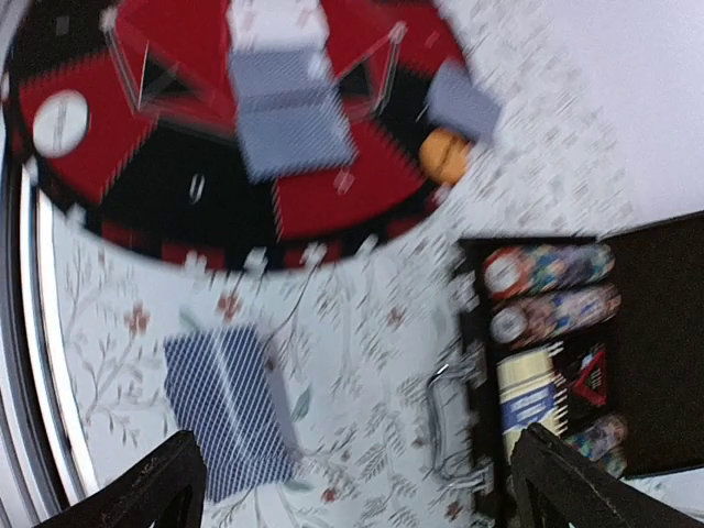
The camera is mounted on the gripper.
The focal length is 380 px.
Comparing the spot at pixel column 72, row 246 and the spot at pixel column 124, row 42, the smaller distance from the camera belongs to the spot at pixel column 72, row 246.
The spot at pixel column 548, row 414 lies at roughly 28.8 centimetres from the camera.
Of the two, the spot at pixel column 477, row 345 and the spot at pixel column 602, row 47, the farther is the spot at pixel column 602, row 47.
